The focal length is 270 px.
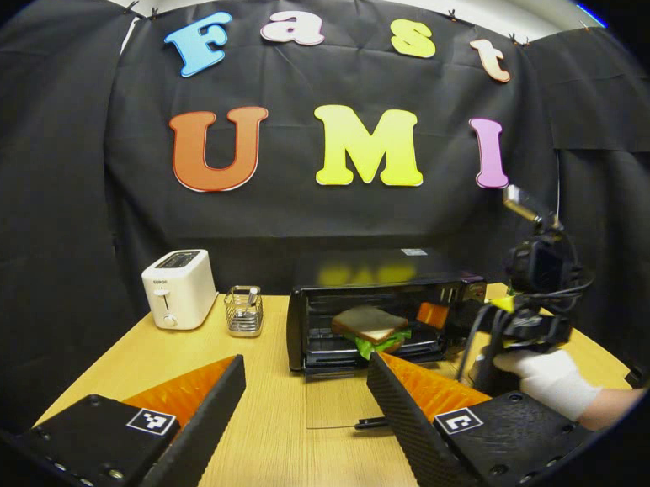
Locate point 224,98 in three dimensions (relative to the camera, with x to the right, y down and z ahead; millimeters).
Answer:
(-289, -487, 644)

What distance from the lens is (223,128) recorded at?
0.665 metres

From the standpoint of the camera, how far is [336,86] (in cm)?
68.3

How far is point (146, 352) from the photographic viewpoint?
399 millimetres

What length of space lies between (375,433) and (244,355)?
0.282 m

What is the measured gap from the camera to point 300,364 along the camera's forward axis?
38.8cm

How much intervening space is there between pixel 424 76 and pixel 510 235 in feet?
2.325

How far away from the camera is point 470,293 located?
14.62 inches

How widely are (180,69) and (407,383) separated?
986 mm

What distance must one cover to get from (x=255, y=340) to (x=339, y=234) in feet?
1.311

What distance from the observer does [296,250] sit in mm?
743

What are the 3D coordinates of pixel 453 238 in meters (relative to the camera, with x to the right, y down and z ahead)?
(0.415, -0.019, 0.798)

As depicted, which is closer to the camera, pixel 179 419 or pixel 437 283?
pixel 179 419

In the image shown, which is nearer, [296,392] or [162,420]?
[162,420]

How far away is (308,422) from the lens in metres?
0.291

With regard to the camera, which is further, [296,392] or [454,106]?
[454,106]

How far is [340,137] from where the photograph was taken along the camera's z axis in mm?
719
